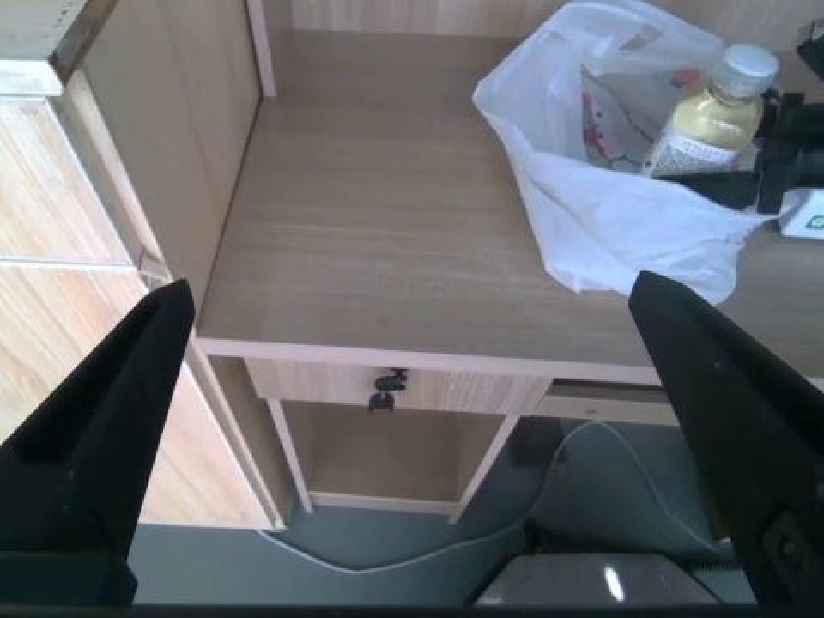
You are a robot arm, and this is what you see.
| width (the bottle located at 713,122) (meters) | 0.058 |
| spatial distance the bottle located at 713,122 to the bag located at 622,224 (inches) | 3.7 |
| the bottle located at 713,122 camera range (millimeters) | 419 |
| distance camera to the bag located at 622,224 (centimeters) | 44.6 |
